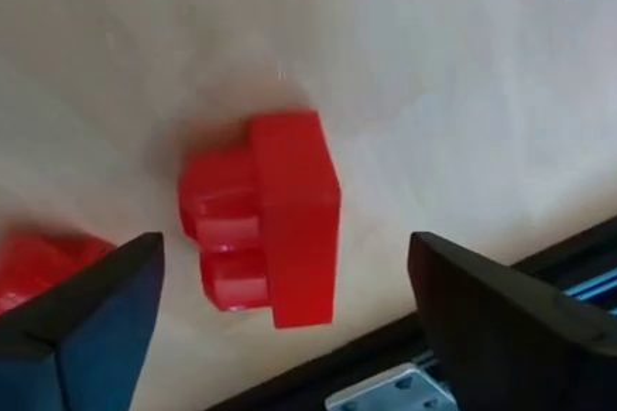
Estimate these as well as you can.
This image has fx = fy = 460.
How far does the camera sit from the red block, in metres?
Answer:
0.114 m
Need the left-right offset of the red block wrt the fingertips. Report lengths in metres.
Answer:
left: 0.007 m
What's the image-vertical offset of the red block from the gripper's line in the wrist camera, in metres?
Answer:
up: 0.004 m
